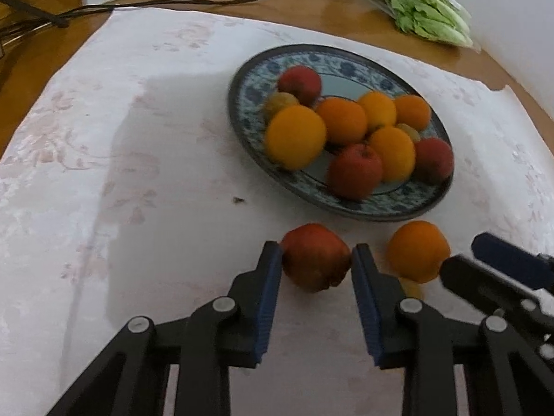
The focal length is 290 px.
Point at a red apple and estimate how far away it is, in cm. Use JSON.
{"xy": [301, 82], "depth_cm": 18.3}
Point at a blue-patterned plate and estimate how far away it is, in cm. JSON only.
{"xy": [347, 75], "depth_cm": 24.8}
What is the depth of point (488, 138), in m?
0.280
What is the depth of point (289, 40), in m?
0.282
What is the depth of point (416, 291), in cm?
13.3
